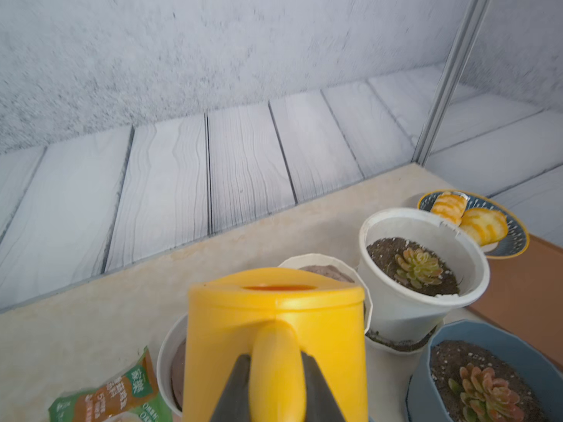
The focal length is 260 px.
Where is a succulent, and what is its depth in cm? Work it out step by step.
Pixel: (486, 395)
Edge pixels: (462, 412), (510, 389)
Apparent size = √((510 − 462)² + (412 − 389)²) = 53 px
True size ≈ 5.4 cm
Depth = focal length × true size / apparent size = 260 × 5.4 / 53 = 26.5 cm
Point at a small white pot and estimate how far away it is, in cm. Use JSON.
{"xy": [409, 313], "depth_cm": 34.0}
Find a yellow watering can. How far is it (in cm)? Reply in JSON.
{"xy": [275, 368], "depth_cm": 6.3}
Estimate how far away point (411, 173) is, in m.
0.75
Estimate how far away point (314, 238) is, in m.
0.57
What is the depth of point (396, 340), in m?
0.39
